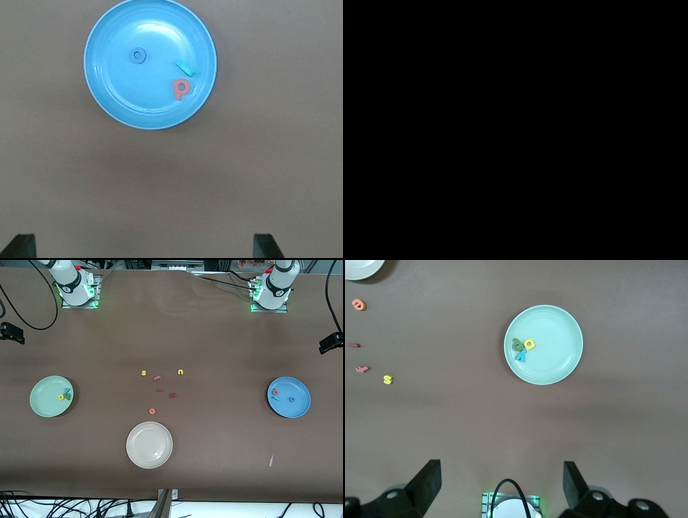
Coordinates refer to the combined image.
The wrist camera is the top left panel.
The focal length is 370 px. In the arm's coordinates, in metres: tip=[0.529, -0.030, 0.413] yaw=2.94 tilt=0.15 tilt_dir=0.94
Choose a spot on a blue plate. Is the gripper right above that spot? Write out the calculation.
Blue plate: pixel (139, 99)
Spot straight below the gripper: (179, 81)
Error right in the image ≈ -0.063 m
Error up in the image ≈ -0.028 m
Image right, in the arm's axes = (cos(yaw), sin(yaw)) = (cos(2.94), sin(2.94)) = (-0.980, 0.200)
Image up, in the arm's axes = (-sin(yaw), cos(yaw)) = (-0.200, -0.980)
Move = error right × image right + error up × image up = -0.063 × (-0.980, 0.200) + (-0.028) × (-0.200, -0.980) = (0.067, 0.015) m
New position = tip + move = (0.529, -0.030) + (0.067, 0.015) = (0.596, -0.015) m
Distance to move = √(0.067² + 0.015²) = 0.069 m
Lined up (within 0.02 m)? 0.069 ≥ 0.02, so no
